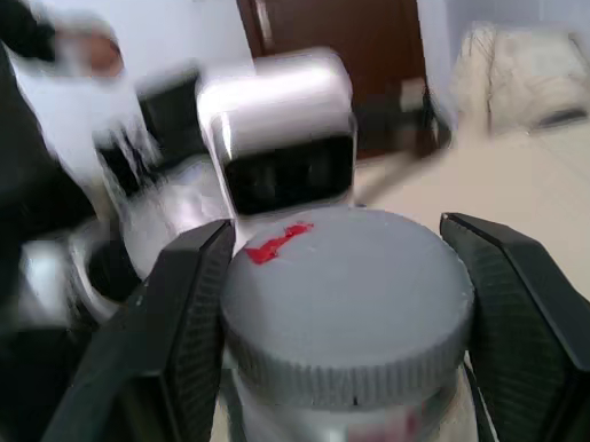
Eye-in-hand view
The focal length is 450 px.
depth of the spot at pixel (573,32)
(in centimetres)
100.6 cm.
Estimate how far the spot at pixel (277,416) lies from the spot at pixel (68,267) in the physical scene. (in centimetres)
25.0 cm or so.
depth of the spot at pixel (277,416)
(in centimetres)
7.8 cm, roughly.
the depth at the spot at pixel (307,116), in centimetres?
Its depth is about 12.2 cm.
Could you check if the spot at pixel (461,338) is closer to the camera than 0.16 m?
yes
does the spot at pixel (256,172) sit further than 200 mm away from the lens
no
